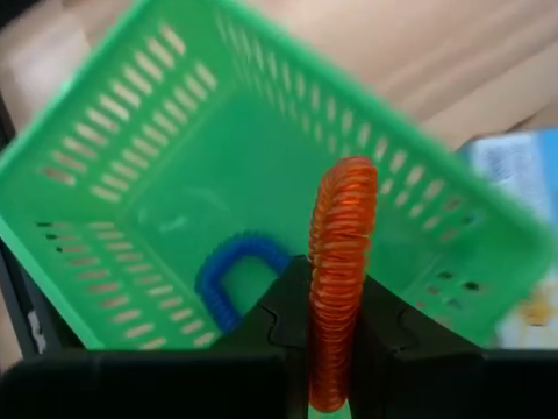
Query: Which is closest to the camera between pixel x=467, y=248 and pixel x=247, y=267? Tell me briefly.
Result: That's pixel x=467, y=248.
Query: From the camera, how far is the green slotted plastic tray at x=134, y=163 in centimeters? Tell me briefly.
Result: It's roughly 16.9 cm from the lens.
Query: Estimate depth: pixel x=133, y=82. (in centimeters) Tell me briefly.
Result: Roughly 14.8 cm from the viewpoint.
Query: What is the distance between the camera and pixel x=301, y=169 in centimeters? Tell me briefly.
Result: About 16.4 cm.
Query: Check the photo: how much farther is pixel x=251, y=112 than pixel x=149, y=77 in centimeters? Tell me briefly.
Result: 2.4 cm behind.
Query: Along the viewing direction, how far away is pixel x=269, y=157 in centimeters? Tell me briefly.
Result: Estimated at 16.9 cm.
